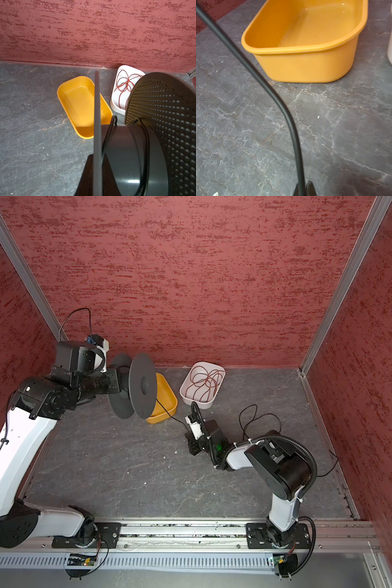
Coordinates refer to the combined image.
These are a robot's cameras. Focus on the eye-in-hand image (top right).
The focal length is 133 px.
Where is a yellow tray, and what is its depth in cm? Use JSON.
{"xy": [310, 65], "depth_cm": 16.3}
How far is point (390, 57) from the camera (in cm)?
17.4
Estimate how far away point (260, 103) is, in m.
0.208
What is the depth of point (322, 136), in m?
0.158
